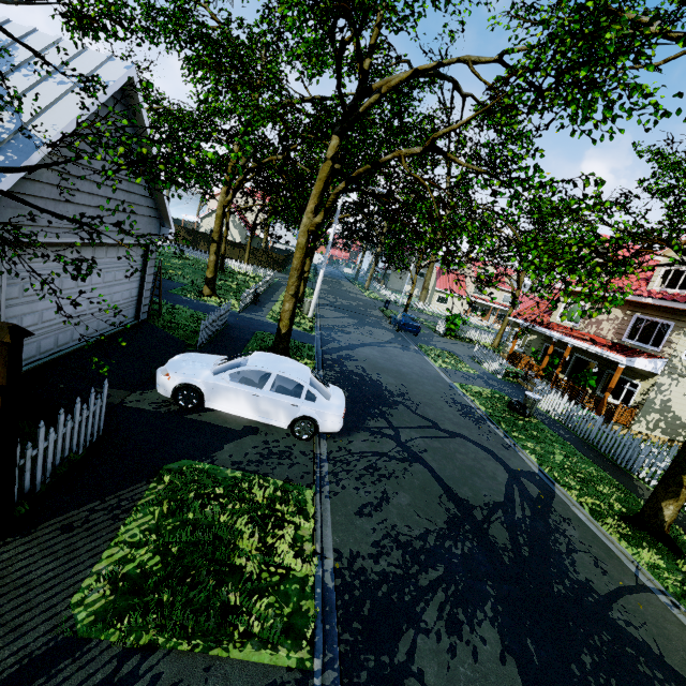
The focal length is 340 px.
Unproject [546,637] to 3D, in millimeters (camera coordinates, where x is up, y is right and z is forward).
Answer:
(-4376, 3021, 5102)

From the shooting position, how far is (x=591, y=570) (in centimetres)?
679

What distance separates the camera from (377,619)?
15.3 feet

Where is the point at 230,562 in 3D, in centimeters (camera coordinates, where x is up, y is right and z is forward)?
(-305, -156, 477)

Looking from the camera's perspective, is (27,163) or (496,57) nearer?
(27,163)

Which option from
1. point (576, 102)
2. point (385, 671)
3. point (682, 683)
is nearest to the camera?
point (385, 671)

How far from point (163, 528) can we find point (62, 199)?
6.20 metres

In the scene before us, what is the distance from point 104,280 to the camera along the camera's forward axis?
8672 mm

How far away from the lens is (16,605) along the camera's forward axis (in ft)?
11.8

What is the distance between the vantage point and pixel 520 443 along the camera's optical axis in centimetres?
1210

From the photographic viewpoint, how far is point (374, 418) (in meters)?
10.6

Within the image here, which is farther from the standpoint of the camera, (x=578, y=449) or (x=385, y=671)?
(x=578, y=449)

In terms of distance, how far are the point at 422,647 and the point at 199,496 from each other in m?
3.88

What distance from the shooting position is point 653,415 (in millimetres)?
15812

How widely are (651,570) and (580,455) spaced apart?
5381 millimetres

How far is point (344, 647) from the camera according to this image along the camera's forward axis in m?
4.22

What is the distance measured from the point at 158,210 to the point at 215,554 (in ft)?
31.5

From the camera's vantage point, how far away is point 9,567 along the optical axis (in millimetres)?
3889

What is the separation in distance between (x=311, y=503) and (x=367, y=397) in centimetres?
600

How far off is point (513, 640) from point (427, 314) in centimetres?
4331

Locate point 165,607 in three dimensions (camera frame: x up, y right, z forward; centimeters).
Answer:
(-305, -205, 396)

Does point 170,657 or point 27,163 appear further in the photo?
point 27,163

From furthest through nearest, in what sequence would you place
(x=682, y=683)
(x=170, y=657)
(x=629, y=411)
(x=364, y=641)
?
1. (x=629, y=411)
2. (x=682, y=683)
3. (x=364, y=641)
4. (x=170, y=657)
